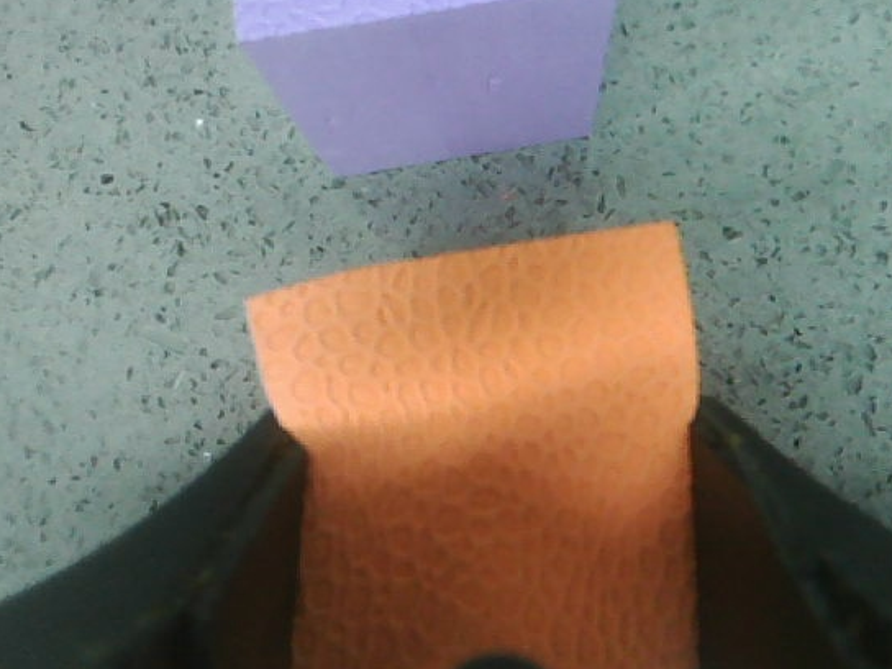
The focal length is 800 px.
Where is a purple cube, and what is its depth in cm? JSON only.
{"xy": [414, 35], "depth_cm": 13.1}
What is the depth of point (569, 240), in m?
0.107
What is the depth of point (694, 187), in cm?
18.0
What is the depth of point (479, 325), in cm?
10.3
